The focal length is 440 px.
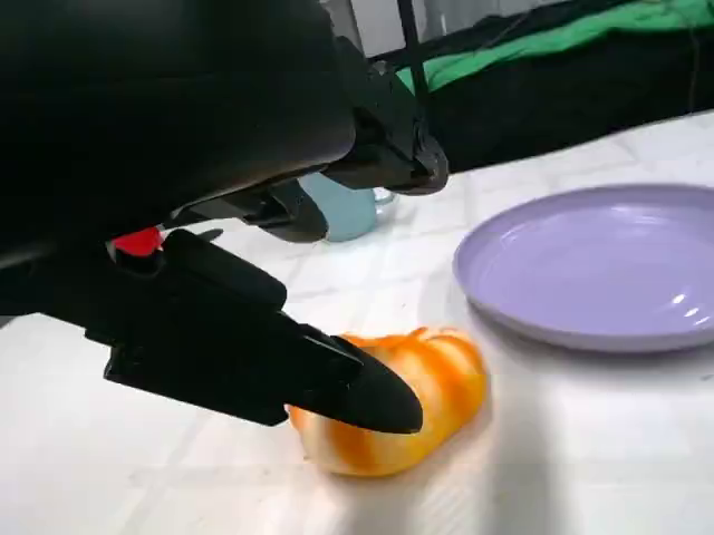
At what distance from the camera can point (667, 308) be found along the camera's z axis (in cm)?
25.4

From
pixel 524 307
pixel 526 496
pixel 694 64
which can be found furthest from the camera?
pixel 694 64

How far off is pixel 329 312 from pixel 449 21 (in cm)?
142.3

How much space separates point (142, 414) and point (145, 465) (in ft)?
0.185

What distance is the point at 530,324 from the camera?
23.6 centimetres

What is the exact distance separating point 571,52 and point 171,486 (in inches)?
33.13

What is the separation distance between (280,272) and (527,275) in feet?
0.829

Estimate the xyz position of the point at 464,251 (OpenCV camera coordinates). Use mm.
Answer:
(78, -14, 338)

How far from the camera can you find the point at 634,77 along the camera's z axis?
0.724 meters

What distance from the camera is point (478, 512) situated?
188mm

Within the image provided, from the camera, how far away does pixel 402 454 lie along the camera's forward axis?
20.0 cm

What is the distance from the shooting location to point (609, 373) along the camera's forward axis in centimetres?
23.1

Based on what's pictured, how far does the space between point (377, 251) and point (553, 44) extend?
0.593m

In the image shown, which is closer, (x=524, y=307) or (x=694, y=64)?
(x=524, y=307)

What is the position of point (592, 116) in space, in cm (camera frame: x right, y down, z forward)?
(40.2, -26.9, 76.1)

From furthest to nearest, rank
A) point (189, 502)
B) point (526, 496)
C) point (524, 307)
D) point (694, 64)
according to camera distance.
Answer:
point (694, 64)
point (524, 307)
point (189, 502)
point (526, 496)

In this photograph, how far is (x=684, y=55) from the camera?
2.262 feet

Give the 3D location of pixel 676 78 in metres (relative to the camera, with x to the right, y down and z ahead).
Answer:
(0.510, -0.312, 0.705)

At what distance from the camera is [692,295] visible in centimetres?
25.7

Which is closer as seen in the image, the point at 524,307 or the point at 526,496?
the point at 526,496

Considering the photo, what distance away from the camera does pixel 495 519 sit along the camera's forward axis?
183mm

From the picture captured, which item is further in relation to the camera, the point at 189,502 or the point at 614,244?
the point at 614,244

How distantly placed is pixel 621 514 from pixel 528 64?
2.556 ft
